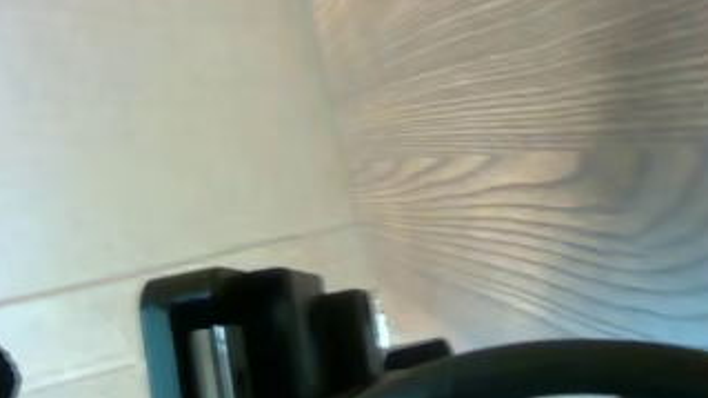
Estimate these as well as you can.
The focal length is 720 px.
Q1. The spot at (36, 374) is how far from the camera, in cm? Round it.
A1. The spot at (36, 374) sits about 66 centimeters away.

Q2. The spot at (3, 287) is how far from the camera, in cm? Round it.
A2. The spot at (3, 287) sits about 65 centimeters away.

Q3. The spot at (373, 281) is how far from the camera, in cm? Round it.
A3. The spot at (373, 281) sits about 73 centimeters away.

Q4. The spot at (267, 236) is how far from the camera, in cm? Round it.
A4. The spot at (267, 236) sits about 71 centimeters away.

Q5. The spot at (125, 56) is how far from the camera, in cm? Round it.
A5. The spot at (125, 56) sits about 68 centimeters away.

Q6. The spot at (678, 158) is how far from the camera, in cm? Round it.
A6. The spot at (678, 158) sits about 22 centimeters away.

